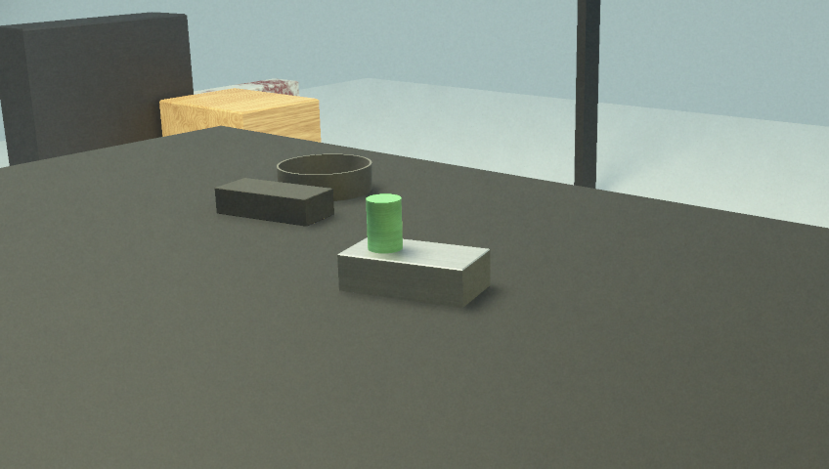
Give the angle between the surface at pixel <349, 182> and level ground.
89°
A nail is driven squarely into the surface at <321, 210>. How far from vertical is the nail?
90°
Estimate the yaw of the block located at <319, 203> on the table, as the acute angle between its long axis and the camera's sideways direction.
30°
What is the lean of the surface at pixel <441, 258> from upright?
90°
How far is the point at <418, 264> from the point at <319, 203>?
15.8cm
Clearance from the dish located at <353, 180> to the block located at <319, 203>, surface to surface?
1.7cm
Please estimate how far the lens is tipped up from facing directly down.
74°
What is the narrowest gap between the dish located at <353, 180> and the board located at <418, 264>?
14.5cm
